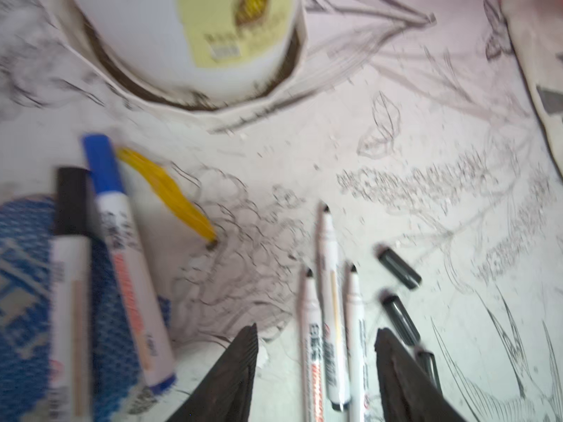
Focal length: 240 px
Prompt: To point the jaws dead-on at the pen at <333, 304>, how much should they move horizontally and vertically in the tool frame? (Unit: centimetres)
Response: right: 1.3 centimetres, down: 4.2 centimetres

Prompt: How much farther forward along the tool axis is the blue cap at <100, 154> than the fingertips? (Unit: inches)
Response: 2.9 inches

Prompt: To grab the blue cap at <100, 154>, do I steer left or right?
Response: left

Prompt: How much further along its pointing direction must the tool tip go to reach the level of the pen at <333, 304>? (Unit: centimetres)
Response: 5.7 centimetres

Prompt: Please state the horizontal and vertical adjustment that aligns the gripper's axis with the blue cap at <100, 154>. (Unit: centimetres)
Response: left: 12.0 centimetres, up: 5.2 centimetres

